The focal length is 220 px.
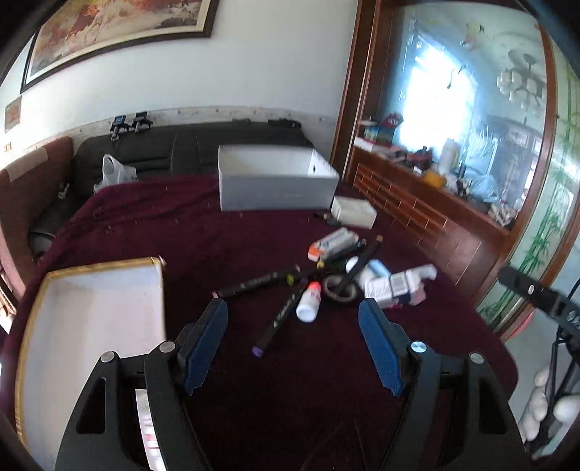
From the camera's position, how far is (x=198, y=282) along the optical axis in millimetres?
311

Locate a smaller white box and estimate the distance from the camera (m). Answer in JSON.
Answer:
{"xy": [357, 212], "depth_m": 0.508}

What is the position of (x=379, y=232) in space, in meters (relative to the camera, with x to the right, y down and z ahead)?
(0.221, -0.033, 0.527)

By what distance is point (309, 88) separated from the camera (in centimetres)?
147.9

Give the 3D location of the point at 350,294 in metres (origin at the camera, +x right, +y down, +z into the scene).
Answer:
(0.090, 0.075, 0.325)

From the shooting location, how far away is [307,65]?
134.0 centimetres

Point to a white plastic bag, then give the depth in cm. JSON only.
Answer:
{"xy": [114, 172], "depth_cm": 90.5}

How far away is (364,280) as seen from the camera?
32.9 centimetres

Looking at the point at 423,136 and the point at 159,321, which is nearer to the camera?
the point at 159,321

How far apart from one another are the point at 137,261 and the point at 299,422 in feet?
0.943

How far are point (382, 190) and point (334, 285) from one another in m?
1.043

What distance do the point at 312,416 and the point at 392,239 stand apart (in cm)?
44.3

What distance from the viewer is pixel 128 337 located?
20.5cm

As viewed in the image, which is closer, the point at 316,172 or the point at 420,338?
the point at 420,338

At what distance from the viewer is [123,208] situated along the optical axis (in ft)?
1.442

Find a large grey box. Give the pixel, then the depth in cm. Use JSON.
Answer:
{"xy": [276, 188], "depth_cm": 48.0}

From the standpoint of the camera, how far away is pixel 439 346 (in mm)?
259

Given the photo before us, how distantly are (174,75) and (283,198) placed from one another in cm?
148.9

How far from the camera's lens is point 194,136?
1.234 meters

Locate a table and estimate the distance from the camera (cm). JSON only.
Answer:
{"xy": [225, 232], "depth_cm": 43.0}

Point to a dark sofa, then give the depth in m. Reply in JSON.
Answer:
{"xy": [189, 149], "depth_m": 1.233}

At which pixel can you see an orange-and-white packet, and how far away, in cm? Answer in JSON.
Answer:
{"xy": [332, 245], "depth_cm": 41.7}

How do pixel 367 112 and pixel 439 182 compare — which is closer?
pixel 439 182
